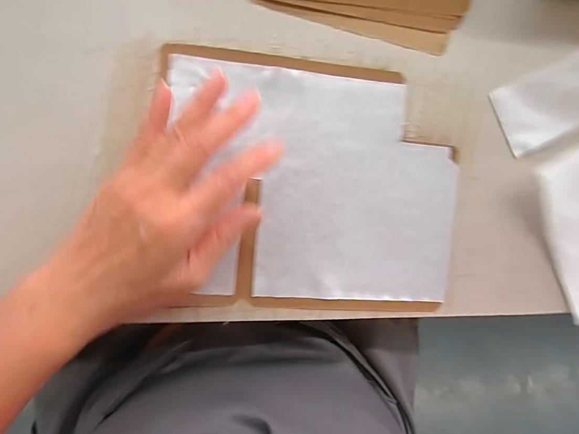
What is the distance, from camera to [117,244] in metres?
0.18

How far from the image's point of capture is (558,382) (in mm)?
1325

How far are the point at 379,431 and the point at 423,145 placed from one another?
0.24 m

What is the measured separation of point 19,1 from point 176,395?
31.7cm

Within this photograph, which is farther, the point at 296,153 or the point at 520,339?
the point at 520,339

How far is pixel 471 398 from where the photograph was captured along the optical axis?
148.9 cm

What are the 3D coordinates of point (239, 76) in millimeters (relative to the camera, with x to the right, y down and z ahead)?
(-38, -106, 255)

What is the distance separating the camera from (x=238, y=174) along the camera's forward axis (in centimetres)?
19.8

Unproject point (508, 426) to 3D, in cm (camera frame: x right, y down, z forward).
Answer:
(87.7, 84.1, 141.6)

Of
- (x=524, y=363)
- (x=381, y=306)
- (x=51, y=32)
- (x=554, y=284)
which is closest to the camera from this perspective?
(x=51, y=32)

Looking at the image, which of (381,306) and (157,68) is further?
(381,306)

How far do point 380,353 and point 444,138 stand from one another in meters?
0.25

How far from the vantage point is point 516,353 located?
1394 millimetres

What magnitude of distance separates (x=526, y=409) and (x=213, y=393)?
5.225ft

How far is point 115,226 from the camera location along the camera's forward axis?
185 millimetres

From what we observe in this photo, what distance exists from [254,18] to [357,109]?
0.344ft

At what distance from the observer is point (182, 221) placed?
0.18 metres

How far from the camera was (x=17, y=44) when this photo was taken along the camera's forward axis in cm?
22.6

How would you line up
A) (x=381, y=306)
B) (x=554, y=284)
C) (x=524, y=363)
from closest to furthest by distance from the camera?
(x=381, y=306) → (x=554, y=284) → (x=524, y=363)

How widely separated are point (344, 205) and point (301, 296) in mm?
82

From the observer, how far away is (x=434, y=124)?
29.1cm

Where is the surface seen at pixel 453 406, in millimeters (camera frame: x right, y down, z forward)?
(706, 823, 1518)
